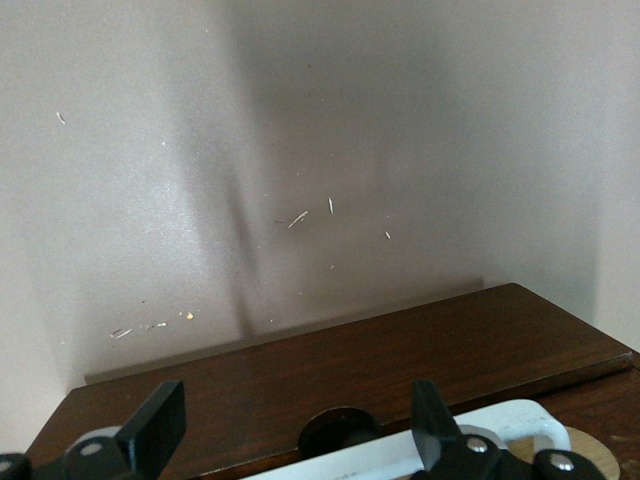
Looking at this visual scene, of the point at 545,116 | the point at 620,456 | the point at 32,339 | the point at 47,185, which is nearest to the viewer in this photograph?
the point at 620,456

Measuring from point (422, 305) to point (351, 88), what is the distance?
6.30 inches

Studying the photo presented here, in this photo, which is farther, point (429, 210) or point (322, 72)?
point (429, 210)

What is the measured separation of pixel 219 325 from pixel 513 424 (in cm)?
19.4

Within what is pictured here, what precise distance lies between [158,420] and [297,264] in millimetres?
154

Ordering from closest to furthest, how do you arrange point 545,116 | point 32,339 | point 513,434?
1. point 513,434
2. point 32,339
3. point 545,116

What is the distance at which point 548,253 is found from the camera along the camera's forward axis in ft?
1.011

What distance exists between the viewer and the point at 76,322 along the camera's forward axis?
0.823 ft

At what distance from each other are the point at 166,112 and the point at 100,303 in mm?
130

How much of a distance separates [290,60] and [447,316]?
19.6 centimetres

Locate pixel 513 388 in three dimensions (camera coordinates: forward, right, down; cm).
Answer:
(19.7, 9.8, 7.4)

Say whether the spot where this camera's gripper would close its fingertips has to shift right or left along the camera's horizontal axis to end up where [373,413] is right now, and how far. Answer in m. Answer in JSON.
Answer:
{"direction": "right", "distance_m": 0.036}

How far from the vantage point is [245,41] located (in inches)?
8.89

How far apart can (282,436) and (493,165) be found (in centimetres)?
22.6

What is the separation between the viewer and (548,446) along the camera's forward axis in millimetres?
138

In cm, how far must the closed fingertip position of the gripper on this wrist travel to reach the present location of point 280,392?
6.2

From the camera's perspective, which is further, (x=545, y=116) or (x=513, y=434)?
(x=545, y=116)

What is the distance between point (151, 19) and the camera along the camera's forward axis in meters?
0.213

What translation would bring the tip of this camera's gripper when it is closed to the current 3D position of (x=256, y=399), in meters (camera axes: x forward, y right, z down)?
(0.054, -0.027, 0.025)

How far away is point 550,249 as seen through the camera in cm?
30.8

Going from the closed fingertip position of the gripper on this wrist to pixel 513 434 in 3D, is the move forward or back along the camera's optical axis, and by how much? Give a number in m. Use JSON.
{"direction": "back", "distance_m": 0.029}

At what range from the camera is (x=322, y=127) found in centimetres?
24.8

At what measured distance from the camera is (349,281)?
28.1cm

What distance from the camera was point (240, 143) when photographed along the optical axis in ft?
0.791

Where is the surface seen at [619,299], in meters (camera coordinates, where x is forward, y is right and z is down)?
(0.334, 0.258, 0.048)

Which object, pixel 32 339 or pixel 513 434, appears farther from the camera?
pixel 32 339

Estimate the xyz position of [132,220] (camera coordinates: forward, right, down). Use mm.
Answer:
(241, -119, -15)
